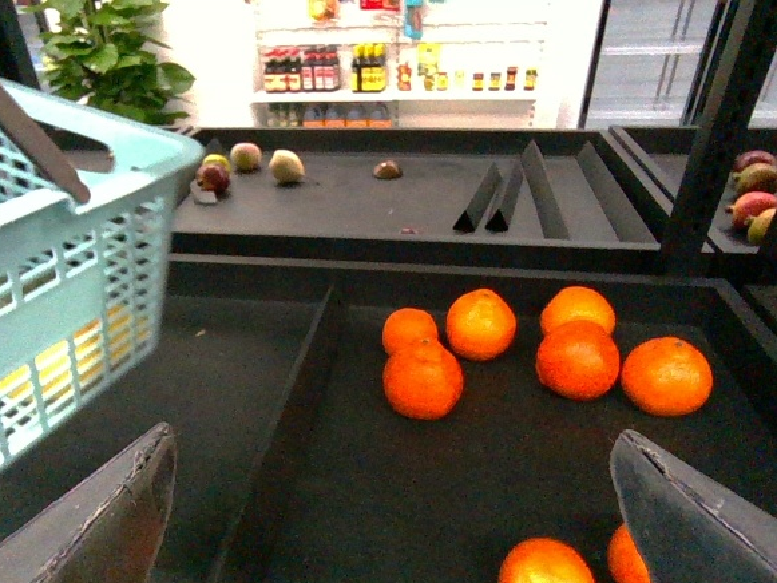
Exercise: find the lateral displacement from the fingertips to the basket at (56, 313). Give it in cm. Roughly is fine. Something like 19 centimetres left.
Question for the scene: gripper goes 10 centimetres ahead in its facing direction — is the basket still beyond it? Yes.
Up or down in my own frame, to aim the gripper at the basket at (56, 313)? It's down.
